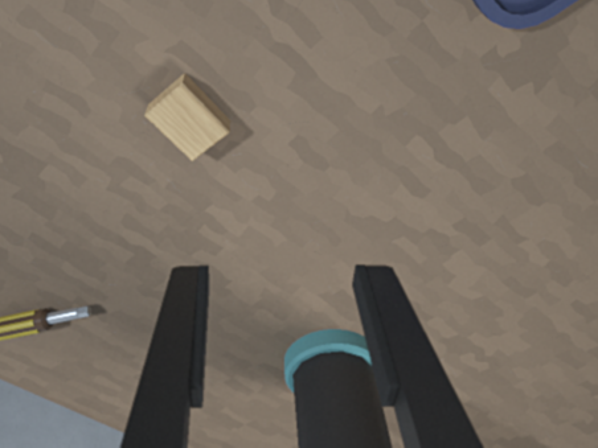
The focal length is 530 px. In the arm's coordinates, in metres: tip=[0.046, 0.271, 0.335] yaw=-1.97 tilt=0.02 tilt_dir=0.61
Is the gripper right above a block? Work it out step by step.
Block: at (188, 118)
Going straight down, the gripper lands at: (261, 1)
Gap right in the picture ≈ -0.045 m
Gap up in the picture ≈ -0.068 m
Picture right, in the arm's axes = (cos(yaw), sin(yaw)) = (cos(-1.97), sin(-1.97)) = (-0.389, -0.921)
Picture up, in the arm's axes = (-sin(yaw), cos(yaw)) = (0.921, -0.389)
Move = gap right * picture right + gap up * picture up = -0.045 * (-0.389, -0.921) + (-0.068) * (0.921, -0.389) = (-0.045, 0.068) m
Goal = tip + move = (0.046, 0.271) + (-0.045, 0.068) = (0.001, 0.339) m
Distance to move = sqrt((-0.045)^2 + 0.068^2) = 0.082 m
Lined up (within 0.02 m)? 0.082 >= 0.02, so no
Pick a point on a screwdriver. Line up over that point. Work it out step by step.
Screwdriver: at (29, 323)
Going straight down, the gripper lands at: (261, 1)
Gap right in the picture ≈ -0.194 m
Gap up in the picture ≈ -0.263 m
Picture right, in the arm's axes = (cos(yaw), sin(yaw)) = (cos(-1.97), sin(-1.97)) = (-0.389, -0.921)
Picture up, in the arm's axes = (-sin(yaw), cos(yaw)) = (0.921, -0.389)
Move = gap right * picture right + gap up * picture up = -0.194 * (-0.389, -0.921) + (-0.263) * (0.921, -0.389) = (-0.167, 0.281) m
Goal = tip + move = (0.046, 0.271) + (-0.167, 0.281) = (-0.121, 0.552) m
Distance to move = sqrt((-0.167)^2 + 0.281^2) = 0.327 m
Lined up before moving (within 0.02 m)? 0.327 >= 0.02, so no
